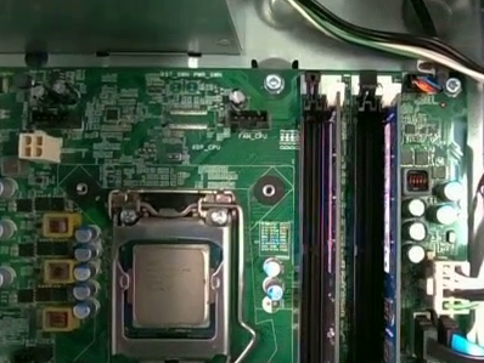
how wide the processor socket is in mm?
30 mm
